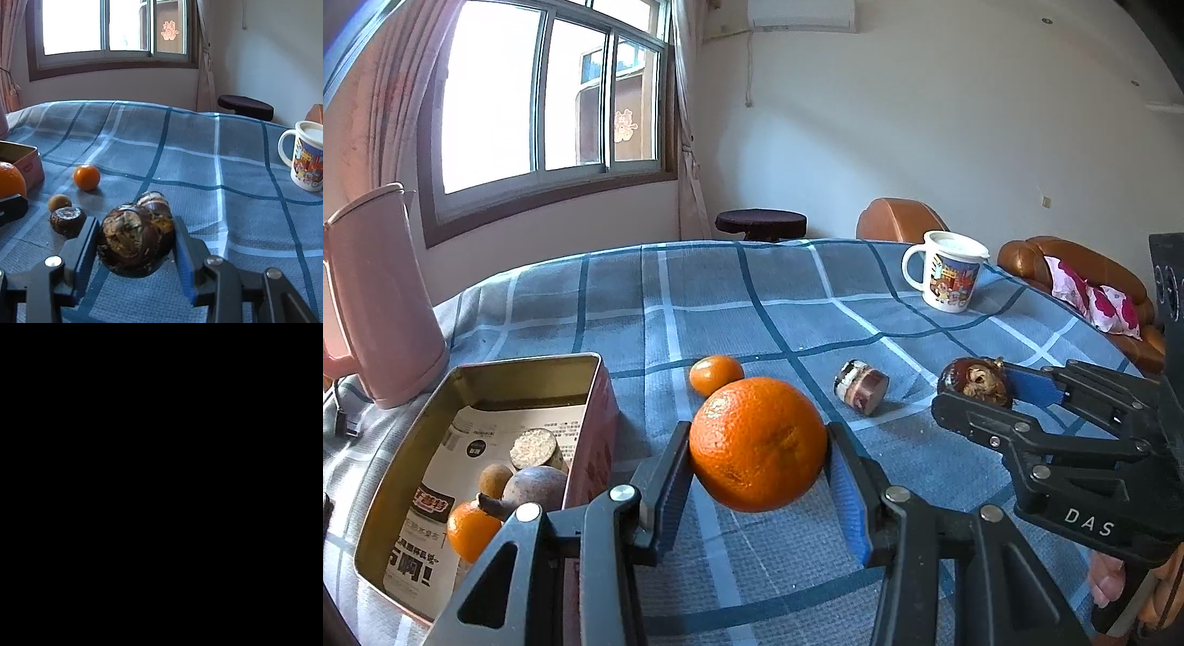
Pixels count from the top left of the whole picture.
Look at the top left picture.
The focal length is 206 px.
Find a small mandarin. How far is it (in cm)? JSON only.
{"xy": [86, 176], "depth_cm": 26.1}
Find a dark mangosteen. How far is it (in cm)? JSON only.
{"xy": [134, 243], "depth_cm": 9.4}
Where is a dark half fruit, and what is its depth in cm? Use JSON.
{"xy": [67, 221], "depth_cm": 19.4}
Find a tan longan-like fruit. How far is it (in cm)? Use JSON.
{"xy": [59, 202], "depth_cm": 21.9}
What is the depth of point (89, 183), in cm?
26.2
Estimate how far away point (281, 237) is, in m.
0.18
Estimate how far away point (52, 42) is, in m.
1.12
